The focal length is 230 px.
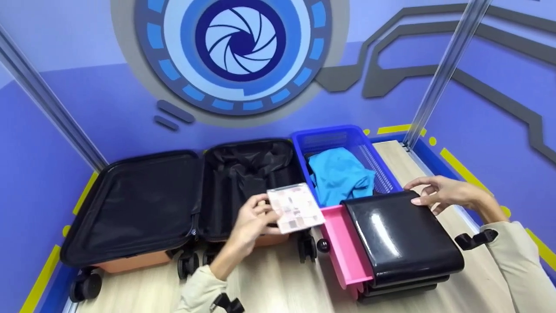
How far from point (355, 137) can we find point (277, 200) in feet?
1.615

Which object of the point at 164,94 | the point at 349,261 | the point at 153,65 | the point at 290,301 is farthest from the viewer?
the point at 164,94

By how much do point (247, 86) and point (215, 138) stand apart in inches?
9.05

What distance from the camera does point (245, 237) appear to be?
0.435m

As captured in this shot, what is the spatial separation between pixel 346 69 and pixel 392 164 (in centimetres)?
41.4

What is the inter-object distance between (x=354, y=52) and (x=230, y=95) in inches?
15.94

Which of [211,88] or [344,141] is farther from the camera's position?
[344,141]

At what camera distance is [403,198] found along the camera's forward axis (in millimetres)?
555

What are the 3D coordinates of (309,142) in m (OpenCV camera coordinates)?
(0.133, -0.037, 0.895)

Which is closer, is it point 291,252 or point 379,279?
point 379,279

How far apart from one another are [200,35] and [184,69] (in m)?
0.109

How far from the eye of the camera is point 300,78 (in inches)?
28.93

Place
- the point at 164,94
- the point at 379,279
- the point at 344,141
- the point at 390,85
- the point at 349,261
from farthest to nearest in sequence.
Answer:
1. the point at 344,141
2. the point at 390,85
3. the point at 164,94
4. the point at 349,261
5. the point at 379,279

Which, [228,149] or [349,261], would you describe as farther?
[228,149]

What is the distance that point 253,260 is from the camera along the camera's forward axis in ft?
2.114

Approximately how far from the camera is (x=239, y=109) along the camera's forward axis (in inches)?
30.48

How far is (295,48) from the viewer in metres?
0.667

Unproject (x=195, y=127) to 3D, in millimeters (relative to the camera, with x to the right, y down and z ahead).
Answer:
(-277, -85, 802)

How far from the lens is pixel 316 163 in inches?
29.75

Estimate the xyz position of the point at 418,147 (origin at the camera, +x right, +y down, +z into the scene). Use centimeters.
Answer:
(61.5, -2.2, 98.5)

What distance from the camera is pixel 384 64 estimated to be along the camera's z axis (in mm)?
742

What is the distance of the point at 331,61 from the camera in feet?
2.335

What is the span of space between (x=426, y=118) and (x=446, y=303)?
24.64 inches
